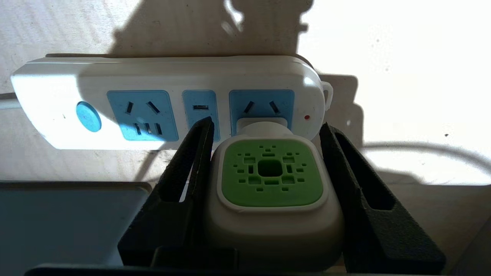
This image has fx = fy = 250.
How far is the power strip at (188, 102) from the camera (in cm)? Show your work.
Physical size ≈ 20.5 cm
Endpoints: (20, 104), (330, 101)
Apparent size = √((330 − 20)² + (104 − 101)²) = 310 px
Distance from the camera = focal length × physical size ÷ apparent size = 250 × 20.5 ÷ 310 = 16.5 cm
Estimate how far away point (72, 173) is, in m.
0.238
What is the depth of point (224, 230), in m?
0.073
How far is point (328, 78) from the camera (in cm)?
17.4
